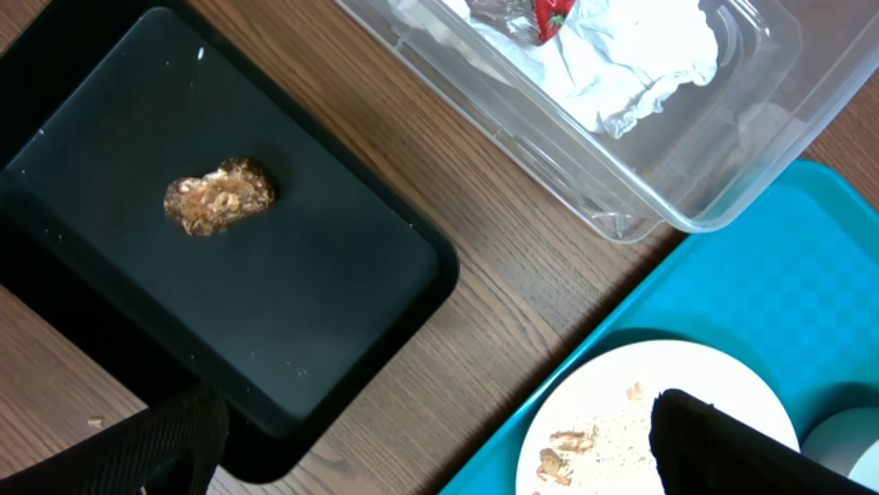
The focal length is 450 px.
how far is the brown food scrap located at (212, 201) away from the gripper tips
234 mm
Robot, how far forward along the tool axis is the black tray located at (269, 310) from your fingertips?
177 mm
Which way, and how far, should the hand shift sideways to be centered on the black tray?
left by 114 mm
